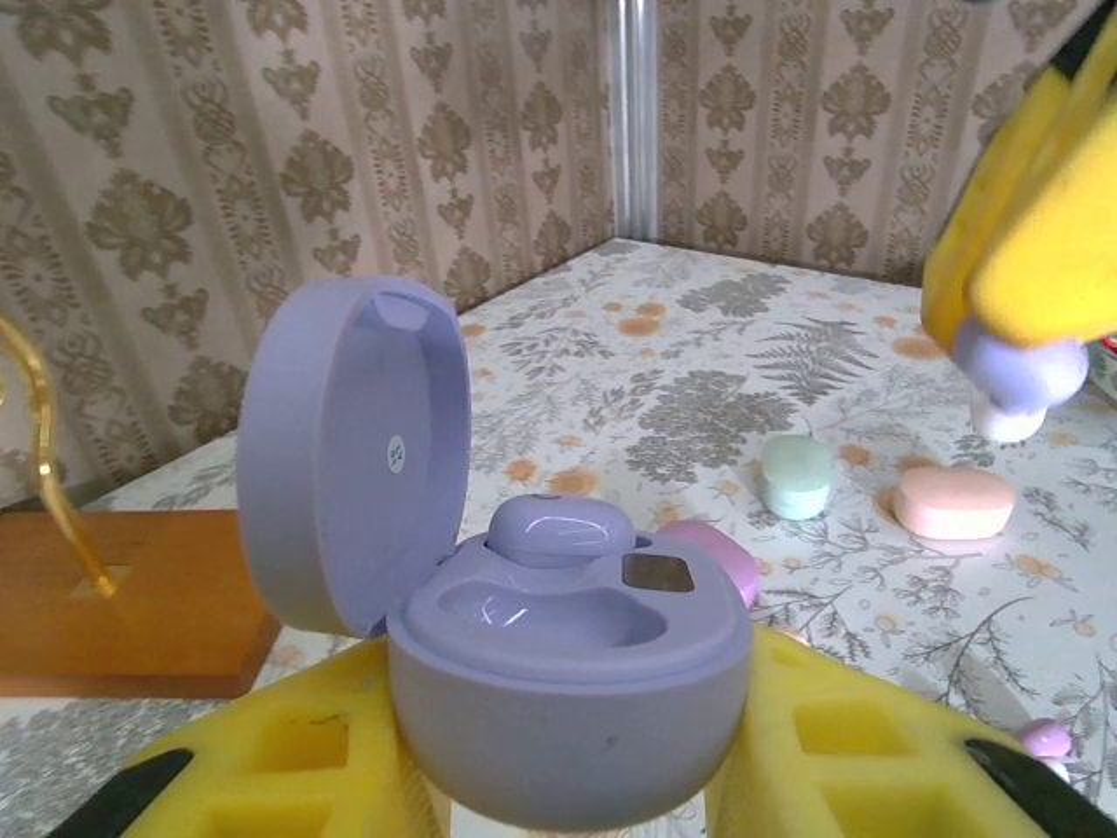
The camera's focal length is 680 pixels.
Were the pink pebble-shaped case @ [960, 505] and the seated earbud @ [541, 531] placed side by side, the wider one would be the pink pebble-shaped case.
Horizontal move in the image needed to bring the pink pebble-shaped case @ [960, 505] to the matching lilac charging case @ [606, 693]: left.
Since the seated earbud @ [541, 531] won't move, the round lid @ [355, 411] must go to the right in the image to meet it.
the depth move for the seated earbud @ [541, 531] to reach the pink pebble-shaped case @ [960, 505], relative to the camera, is farther
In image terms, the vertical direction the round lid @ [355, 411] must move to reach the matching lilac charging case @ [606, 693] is down.
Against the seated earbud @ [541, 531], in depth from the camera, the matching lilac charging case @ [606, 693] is closer.
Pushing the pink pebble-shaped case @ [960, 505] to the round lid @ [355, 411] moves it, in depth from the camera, closer
